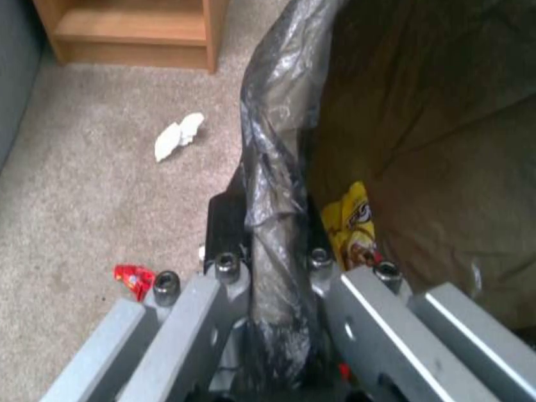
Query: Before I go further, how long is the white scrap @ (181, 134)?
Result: Around 111 millimeters long.
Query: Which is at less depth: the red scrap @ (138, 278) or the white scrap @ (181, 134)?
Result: The red scrap sits closer.
